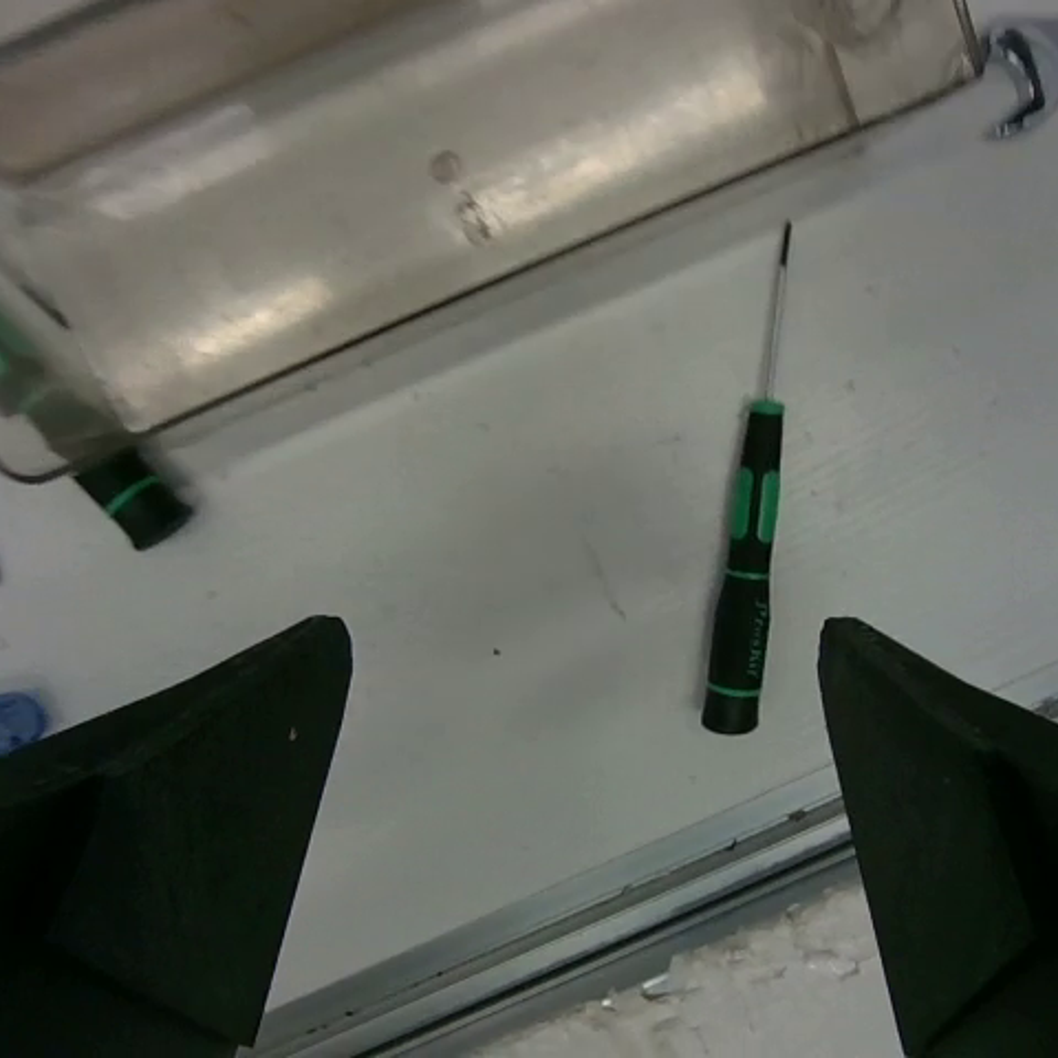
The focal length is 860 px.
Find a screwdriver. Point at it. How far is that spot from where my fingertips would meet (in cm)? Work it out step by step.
Where the fingertips would meet: at (579, 635), depth ≈ 14.9 cm
Screwdriver: at (743, 605), depth ≈ 24.9 cm
Forward = object depth - fingertip depth = 24.9 - 14.9 = 10.0 cm
Right of the fingertips ≈ 4.3 cm
Down from the fingertips ≈ 0.2 cm
Distance = sqrt(forward^2 + right^2 + down^2) = sqrt(10.0^2 + 4.3^2 + 0.2^2) = 10.9 cm
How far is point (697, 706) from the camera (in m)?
0.266
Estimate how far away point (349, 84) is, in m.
0.223
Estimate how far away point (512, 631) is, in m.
0.258
